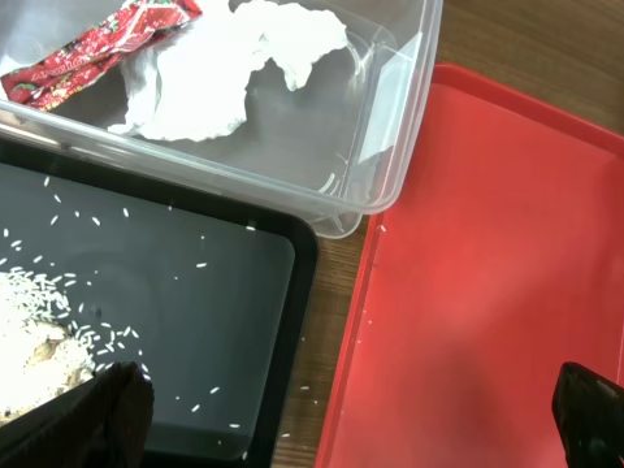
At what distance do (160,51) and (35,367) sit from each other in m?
0.222

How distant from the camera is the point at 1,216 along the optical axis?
29.2 cm

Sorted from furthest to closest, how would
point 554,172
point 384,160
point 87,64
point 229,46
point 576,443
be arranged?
1. point 554,172
2. point 229,46
3. point 87,64
4. point 384,160
5. point 576,443

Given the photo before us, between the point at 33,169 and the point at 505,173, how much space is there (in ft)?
1.214

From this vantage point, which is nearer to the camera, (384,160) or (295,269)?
(384,160)

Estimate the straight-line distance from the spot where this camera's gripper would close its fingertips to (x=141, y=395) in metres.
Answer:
0.046

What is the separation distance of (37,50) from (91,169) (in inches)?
3.74

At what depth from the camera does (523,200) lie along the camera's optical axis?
37.4cm

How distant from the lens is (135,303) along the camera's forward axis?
301 mm

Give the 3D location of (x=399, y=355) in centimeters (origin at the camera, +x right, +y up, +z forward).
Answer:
(7.1, -9.8, 33.5)

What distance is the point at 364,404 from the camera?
32.5 cm

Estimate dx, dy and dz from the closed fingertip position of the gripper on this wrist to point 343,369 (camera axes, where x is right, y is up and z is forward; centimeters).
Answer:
(1.7, -7.1, 23.0)

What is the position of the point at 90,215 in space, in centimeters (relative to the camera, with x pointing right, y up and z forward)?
(-15.0, 1.3, 30.2)

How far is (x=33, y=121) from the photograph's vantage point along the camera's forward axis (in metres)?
0.210

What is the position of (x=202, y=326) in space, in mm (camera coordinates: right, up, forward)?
(-77, -66, 308)

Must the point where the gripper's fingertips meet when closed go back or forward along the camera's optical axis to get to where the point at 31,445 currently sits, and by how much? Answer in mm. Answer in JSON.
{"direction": "back", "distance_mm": 28}

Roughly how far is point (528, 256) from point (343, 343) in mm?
190

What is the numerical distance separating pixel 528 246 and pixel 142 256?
1.060 ft

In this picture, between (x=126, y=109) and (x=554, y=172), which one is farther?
(x=554, y=172)

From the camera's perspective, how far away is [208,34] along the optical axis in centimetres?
30.7

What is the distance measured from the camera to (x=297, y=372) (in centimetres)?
31.9

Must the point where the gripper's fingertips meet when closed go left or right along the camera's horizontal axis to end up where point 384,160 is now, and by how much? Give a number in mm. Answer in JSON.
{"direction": "right", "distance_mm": 37}

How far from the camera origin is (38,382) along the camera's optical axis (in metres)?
0.281

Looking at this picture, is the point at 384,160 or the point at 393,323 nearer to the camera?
the point at 384,160

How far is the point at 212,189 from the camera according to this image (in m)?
0.292

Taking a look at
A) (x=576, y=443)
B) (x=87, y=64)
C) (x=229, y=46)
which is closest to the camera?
(x=576, y=443)

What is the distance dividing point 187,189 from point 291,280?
9.9cm
